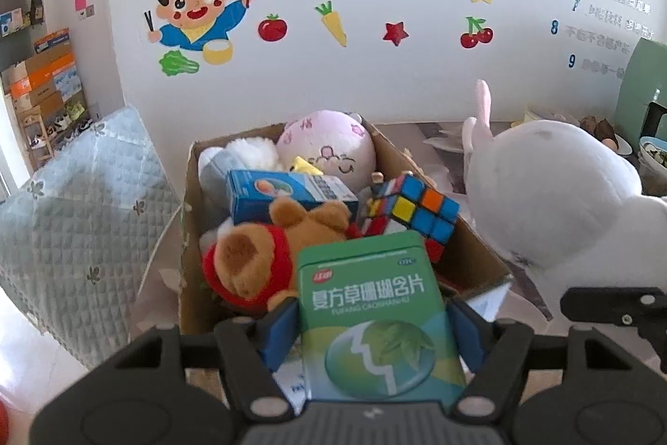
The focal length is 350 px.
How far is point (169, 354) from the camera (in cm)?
7.4
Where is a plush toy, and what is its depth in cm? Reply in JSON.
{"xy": [330, 140], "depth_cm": 36.6}
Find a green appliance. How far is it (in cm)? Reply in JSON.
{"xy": [666, 100], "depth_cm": 60.3}
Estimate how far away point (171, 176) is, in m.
0.730
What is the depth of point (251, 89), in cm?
66.3
